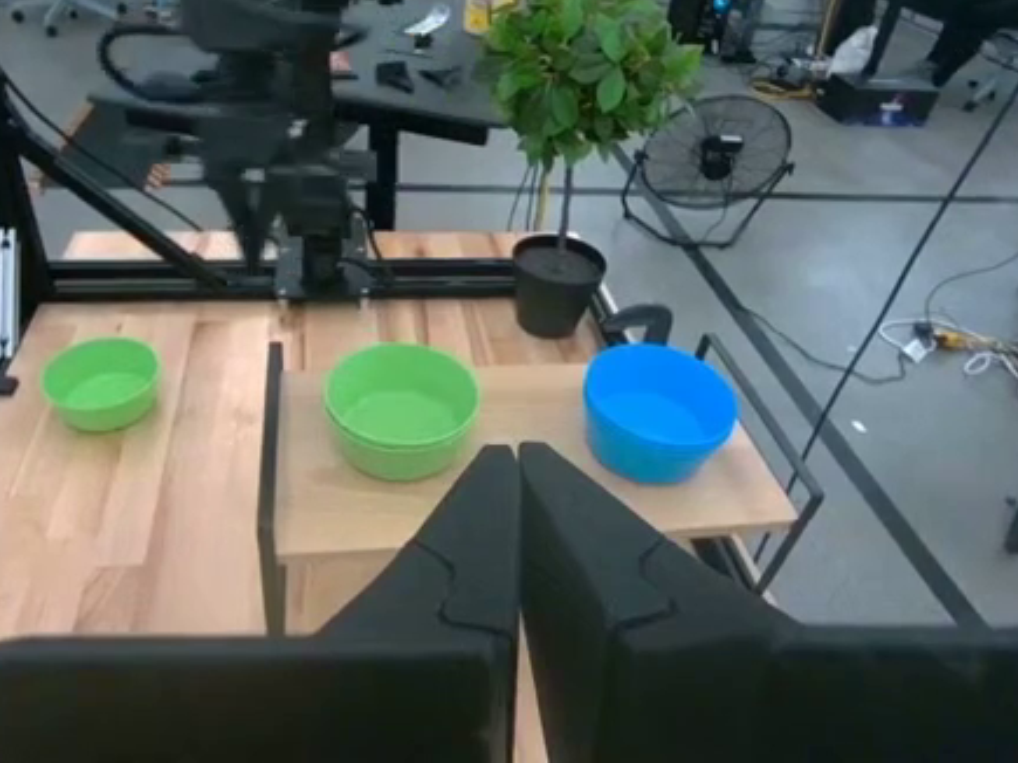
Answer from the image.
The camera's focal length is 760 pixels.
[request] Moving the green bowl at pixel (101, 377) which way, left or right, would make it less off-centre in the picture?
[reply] right
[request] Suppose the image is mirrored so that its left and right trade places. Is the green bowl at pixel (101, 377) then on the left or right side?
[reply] right
